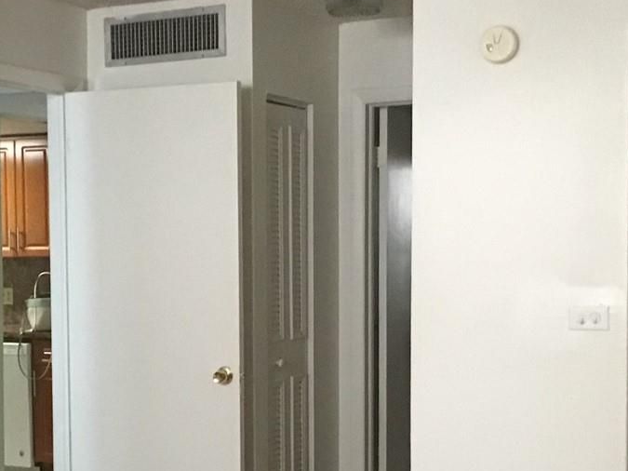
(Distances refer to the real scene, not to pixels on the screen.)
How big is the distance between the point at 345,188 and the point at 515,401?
1.97 meters

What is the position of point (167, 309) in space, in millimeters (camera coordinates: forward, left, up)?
(4742, 558, -282)

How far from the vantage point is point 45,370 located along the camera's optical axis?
24.0ft

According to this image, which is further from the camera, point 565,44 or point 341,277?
point 341,277

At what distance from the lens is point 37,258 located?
7.83 meters

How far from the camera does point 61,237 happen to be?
4.93 m

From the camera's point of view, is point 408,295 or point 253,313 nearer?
point 253,313

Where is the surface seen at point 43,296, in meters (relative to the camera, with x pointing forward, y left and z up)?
(7.73, 1.70, -0.38)

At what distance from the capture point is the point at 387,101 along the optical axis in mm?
5473

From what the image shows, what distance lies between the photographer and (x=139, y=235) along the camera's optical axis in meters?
4.79

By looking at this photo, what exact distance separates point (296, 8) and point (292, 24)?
0.07m

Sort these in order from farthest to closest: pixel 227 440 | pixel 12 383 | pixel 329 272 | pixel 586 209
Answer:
pixel 12 383, pixel 329 272, pixel 227 440, pixel 586 209

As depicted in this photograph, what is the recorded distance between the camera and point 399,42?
17.8ft

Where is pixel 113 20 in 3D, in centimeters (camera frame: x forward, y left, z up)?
(501, 80, 86)

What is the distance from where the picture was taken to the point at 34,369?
7334mm

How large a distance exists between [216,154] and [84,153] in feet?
1.91

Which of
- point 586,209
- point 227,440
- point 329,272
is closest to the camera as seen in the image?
point 586,209

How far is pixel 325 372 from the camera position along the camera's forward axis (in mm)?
5441

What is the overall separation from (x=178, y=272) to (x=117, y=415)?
625 millimetres

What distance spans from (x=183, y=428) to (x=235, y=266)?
0.66 meters

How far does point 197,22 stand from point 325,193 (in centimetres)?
99

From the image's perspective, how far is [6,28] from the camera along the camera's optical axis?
4.59 metres

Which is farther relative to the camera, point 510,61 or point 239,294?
point 239,294
